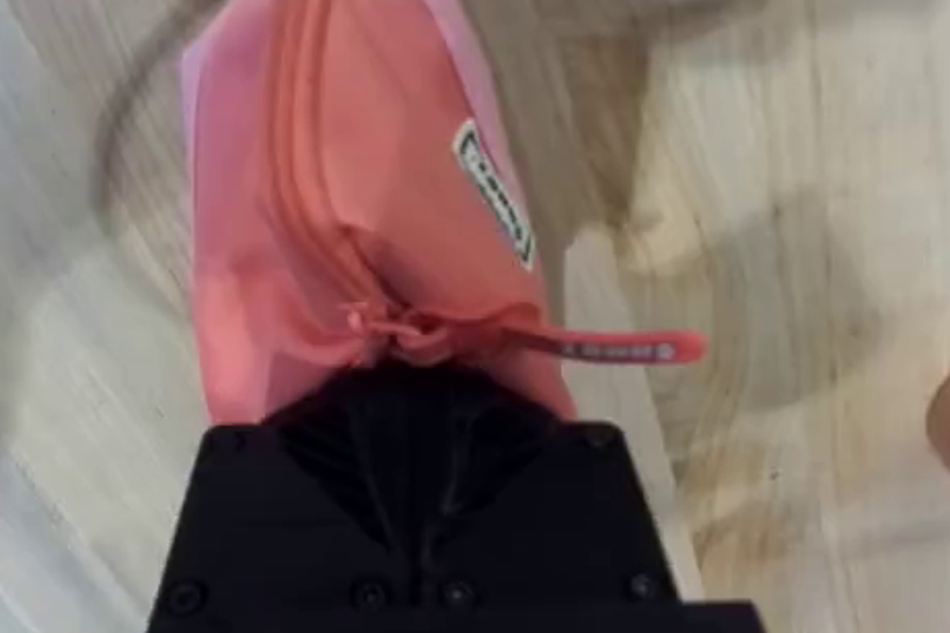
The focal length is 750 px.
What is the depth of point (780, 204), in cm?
21.9
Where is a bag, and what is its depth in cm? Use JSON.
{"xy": [336, 179], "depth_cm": 16.9}
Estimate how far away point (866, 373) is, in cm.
24.4
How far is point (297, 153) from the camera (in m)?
0.17
